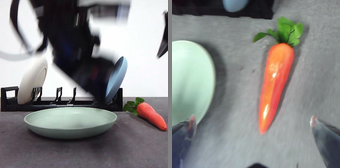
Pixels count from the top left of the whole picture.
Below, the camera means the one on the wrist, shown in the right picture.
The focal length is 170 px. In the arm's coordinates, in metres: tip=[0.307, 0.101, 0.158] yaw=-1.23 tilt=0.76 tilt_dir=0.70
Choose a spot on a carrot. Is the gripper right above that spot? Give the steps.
Carrot: at (274, 83)
Spot straight below the gripper: (281, 133)
Gap right in the image ≈ -0.002 m
Gap up in the image ≈ 0.070 m
Image right, in the arm's axes = (cos(yaw), sin(yaw)) = (cos(-1.23), sin(-1.23)) = (0.334, -0.942)
Image up, in the arm's axes = (-sin(yaw), cos(yaw)) = (0.942, 0.334)
Move = gap right · image right + gap up · image up = -0.002 · (0.334, -0.942) + 0.070 · (0.942, 0.334) = (0.065, 0.025) m
Goal = tip + move = (0.307, 0.101) + (0.065, 0.025) = (0.372, 0.126) m
Distance to move = √(0.065² + 0.025²) = 0.070 m
Lined up (within 0.02 m)? 0.070 ≥ 0.02, so no
